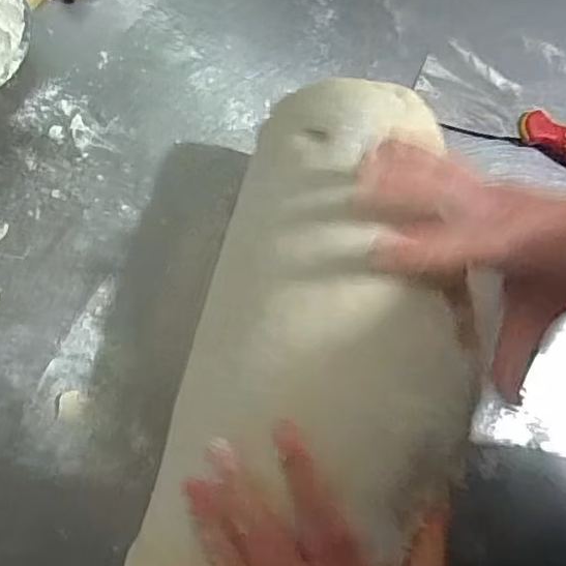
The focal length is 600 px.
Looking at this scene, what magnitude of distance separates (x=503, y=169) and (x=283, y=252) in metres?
0.281

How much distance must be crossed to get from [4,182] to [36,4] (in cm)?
17.8

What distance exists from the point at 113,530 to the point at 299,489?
168 mm

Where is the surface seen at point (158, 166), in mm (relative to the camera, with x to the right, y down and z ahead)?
(-102, -97, 475)

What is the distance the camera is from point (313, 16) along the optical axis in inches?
21.28

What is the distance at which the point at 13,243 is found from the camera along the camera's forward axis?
0.436 metres

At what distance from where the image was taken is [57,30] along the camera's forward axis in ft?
1.590

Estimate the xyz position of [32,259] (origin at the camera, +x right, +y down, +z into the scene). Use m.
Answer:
(-0.190, -0.018, 0.437)

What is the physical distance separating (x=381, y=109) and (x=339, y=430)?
18.2 cm

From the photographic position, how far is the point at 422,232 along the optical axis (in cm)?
31.6

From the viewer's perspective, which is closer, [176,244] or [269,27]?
[176,244]

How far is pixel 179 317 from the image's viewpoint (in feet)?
1.478

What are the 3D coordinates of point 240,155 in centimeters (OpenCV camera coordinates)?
(-3.6, -10.8, 49.3)

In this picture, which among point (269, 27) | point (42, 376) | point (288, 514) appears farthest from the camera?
point (269, 27)

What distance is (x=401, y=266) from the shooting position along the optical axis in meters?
0.317

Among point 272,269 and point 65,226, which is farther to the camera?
point 65,226

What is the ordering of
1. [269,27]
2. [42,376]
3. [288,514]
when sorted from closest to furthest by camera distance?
[288,514] → [42,376] → [269,27]

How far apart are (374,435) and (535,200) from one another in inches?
5.76

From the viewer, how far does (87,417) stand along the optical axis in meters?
0.420

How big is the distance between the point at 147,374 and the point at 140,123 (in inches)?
7.99

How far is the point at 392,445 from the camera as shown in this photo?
12.61 inches

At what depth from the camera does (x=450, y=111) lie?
537mm

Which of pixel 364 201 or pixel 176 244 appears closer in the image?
pixel 364 201
